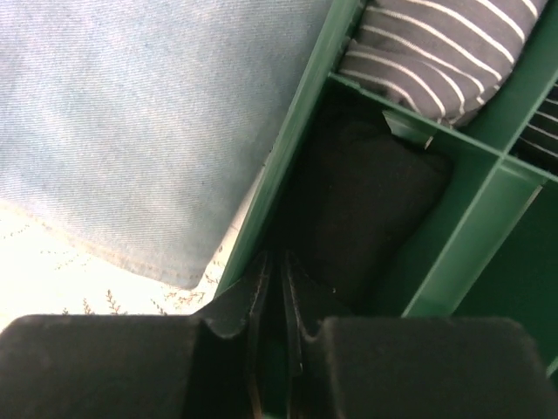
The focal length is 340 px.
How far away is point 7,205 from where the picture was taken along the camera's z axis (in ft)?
0.515

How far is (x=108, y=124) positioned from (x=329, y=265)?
114mm

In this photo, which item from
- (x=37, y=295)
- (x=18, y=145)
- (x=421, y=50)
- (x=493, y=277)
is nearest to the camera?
(x=421, y=50)

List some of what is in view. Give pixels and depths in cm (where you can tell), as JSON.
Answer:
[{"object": "green tray", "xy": [299, 132]}, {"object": "underwear", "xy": [366, 210], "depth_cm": 13.9}]

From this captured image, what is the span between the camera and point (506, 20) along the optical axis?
117mm

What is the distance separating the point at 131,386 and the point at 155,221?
13.5 centimetres

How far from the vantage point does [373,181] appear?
0.137m

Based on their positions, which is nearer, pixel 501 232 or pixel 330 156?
pixel 330 156

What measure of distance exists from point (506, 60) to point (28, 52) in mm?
189

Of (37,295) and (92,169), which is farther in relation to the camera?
(37,295)

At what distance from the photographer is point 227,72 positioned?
0.455ft

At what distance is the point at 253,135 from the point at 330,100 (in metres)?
0.037

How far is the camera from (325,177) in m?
0.142

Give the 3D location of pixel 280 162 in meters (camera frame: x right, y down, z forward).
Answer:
(0.000, -0.015, 0.102)

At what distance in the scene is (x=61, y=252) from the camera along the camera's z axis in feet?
0.698

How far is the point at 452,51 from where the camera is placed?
0.120 m

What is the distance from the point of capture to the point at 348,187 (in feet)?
0.458

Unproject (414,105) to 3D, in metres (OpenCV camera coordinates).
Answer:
(0.049, -0.039, 0.123)
